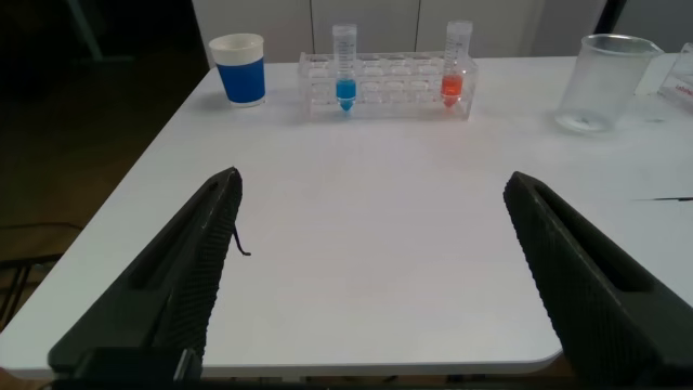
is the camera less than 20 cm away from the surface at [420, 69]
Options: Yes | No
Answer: No
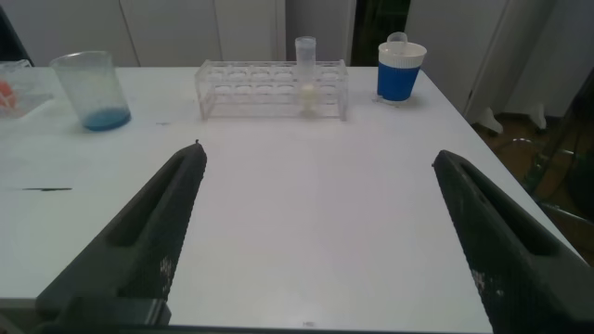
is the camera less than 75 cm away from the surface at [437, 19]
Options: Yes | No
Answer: No
